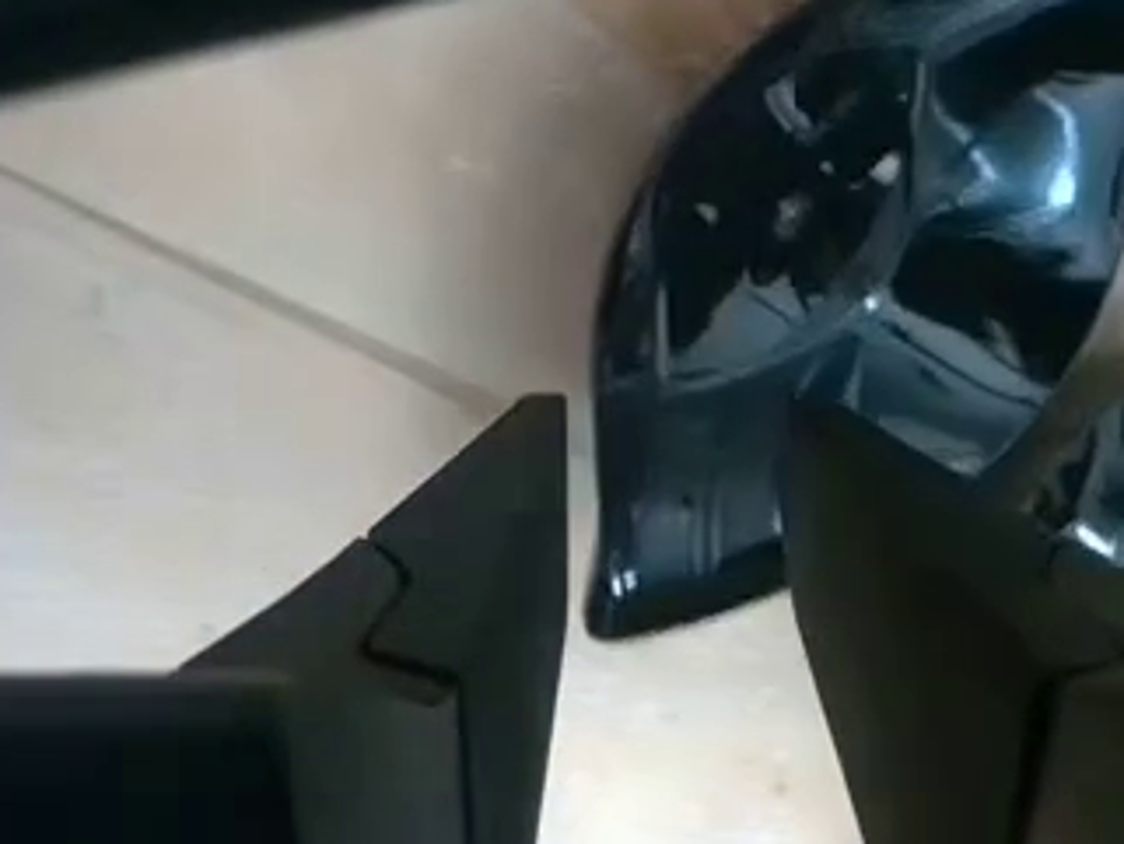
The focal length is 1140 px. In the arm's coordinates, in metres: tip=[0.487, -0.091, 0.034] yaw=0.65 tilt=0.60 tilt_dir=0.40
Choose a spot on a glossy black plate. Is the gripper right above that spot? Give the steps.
Glossy black plate: at (887, 264)
Where the gripper would land: (483, 288)
Error right in the image ≈ 0.042 m
Error up in the image ≈ 0.002 m
Image right, in the arm's axes = (cos(yaw), sin(yaw)) = (cos(0.65), sin(0.65)) = (0.796, 0.605)
Image up, in the arm's axes = (-sin(yaw), cos(yaw)) = (-0.605, 0.796)
Move = error right × image right + error up × image up = 0.042 × (0.796, 0.605) + 0.002 × (-0.605, 0.796) = (0.032, 0.027) m
Target = tip + move = (0.487, -0.091) + (0.032, 0.027) = (0.519, -0.064) m
Length of the move = √(0.032² + 0.027²) = 0.042 m
Lined up (within 0.02 m)? 0.042 ≥ 0.02, so no
